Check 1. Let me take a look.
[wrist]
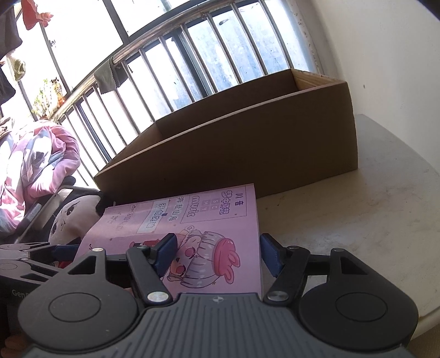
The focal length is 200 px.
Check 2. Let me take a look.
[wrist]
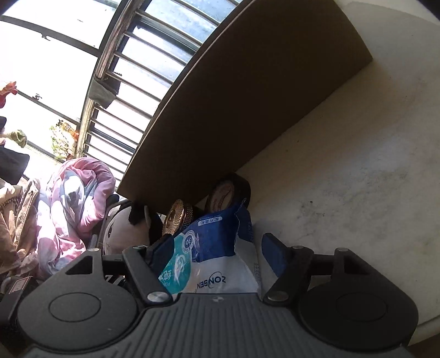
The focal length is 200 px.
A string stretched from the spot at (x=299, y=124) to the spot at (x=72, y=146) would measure 152.1 cm.
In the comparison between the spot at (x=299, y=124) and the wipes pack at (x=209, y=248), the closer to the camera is the wipes pack at (x=209, y=248).
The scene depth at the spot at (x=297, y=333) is 4.0 cm.
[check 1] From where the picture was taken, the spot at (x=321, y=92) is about 16.3 cm away.
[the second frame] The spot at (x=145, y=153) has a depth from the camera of 21.4 cm.
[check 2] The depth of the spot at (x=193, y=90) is 15.7 cm.
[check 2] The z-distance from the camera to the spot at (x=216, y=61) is 13.7 cm.
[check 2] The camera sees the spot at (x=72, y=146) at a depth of 117.5 cm.
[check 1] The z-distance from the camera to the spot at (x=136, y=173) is 23.9 cm.
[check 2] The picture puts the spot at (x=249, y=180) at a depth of 21.6 cm.
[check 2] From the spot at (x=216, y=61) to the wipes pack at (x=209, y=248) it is 13.5 cm.
